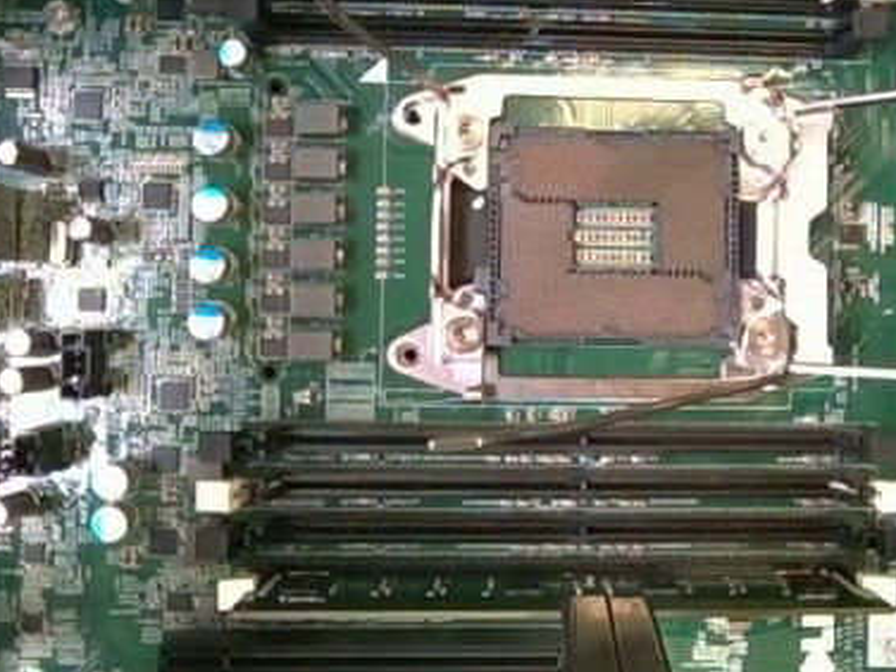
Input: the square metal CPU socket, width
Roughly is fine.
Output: 6 cm
